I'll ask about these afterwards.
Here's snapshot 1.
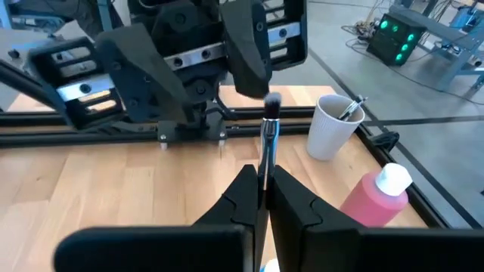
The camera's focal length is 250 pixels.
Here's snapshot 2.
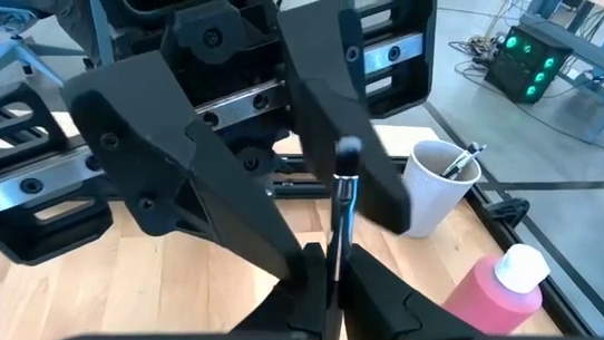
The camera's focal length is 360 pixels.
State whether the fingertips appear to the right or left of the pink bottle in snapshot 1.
left
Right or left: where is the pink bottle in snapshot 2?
right
